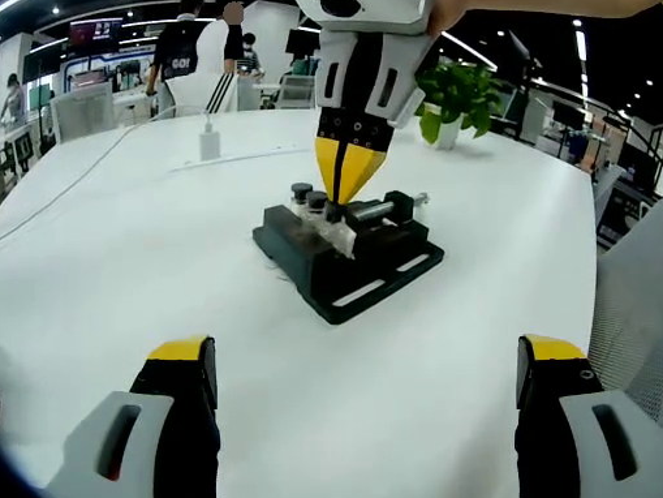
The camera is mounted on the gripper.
- What's the front-to-back distance from point (x=444, y=0) to point (x=366, y=211), relative to the camera? Report lengths in cm. Number only.
= 14.3
- Determine the distance from the dark rubber stoppers at (x=304, y=192) to point (x=379, y=151). Report lengths in cm. Number only.
= 8.0
- I need to know: is point (x=379, y=151) nearer the camera than the dark rubber stoppers at (x=304, y=192) is?
= yes
- Relative to the camera, is point (x=275, y=63) nearer than point (x=306, y=112)?
= no
- Who is nearer to the camera, point (x=291, y=247) or point (x=147, y=149)?
= point (x=291, y=247)
- Tell me the distance between point (x=306, y=112) and point (x=147, y=149). Report lengths in cm. Number only.
= 71.8
